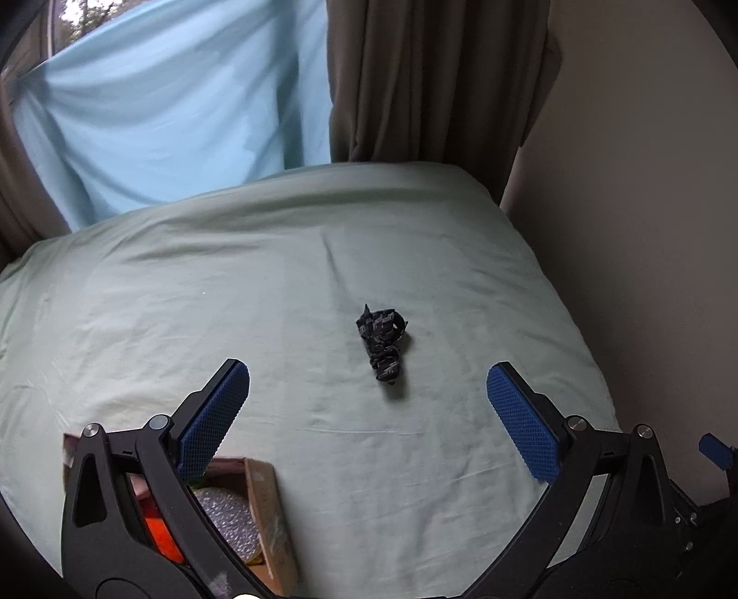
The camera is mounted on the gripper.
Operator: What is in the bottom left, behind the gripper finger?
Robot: It is an open cardboard box with some items inside.
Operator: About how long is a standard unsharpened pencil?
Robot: About 19 cm (7.5 inches)
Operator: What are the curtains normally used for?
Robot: They are used to cover a window to block light and give privacy.
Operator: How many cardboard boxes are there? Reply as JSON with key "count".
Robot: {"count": 1}
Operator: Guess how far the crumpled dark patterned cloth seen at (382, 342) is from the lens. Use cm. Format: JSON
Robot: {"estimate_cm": 37}
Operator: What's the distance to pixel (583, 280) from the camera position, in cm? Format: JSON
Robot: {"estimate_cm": 51}
